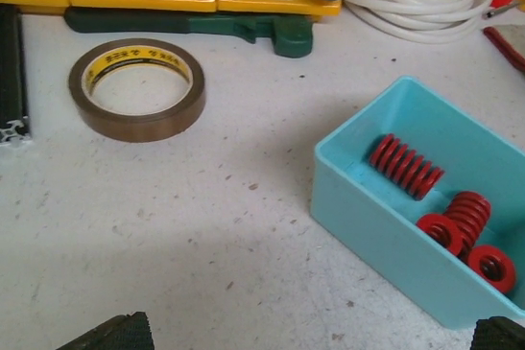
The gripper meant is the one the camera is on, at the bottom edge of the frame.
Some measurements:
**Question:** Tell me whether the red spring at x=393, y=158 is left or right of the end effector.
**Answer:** right

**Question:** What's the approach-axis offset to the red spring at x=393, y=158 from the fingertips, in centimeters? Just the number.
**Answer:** 20

